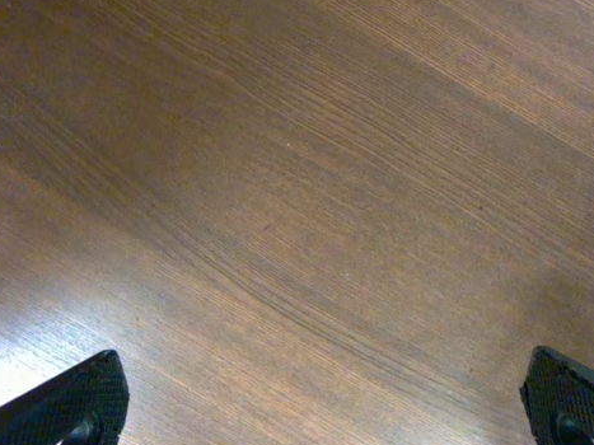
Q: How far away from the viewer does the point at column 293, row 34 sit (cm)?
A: 39.2cm
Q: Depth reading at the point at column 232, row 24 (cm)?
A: 39.9cm
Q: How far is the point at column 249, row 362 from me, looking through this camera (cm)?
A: 39.2cm
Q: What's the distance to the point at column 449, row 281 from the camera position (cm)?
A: 37.1cm
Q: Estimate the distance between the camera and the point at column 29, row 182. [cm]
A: 41.9cm
